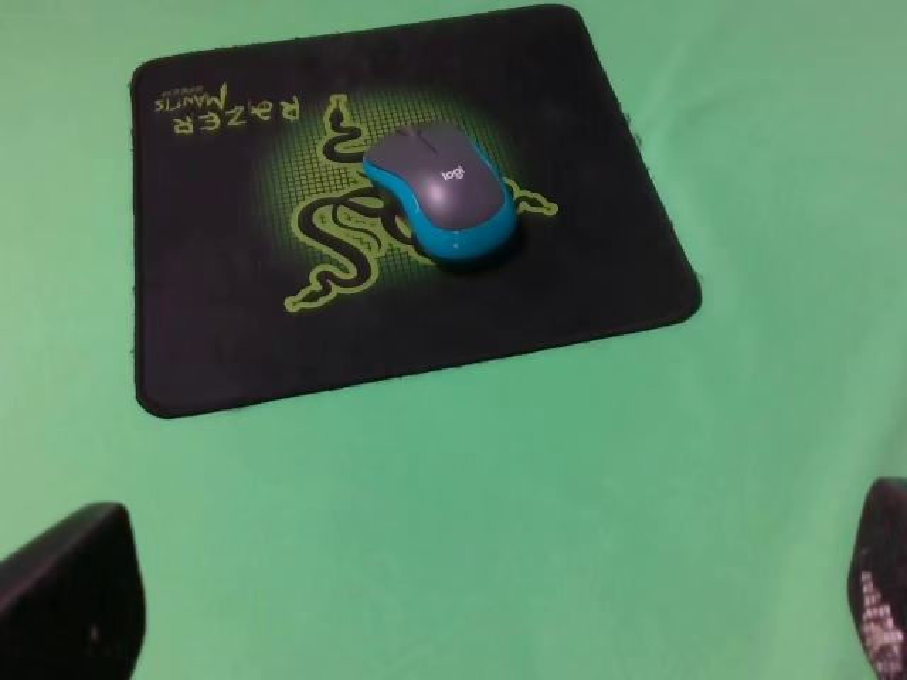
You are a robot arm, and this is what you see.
What is the lateral distance, with direction, from the gripper tips to the mouse?
Close to 0.7 centimetres to the left.
After going 41 centimetres forward, am I still short of the mouse? Reply YES or NO.
NO
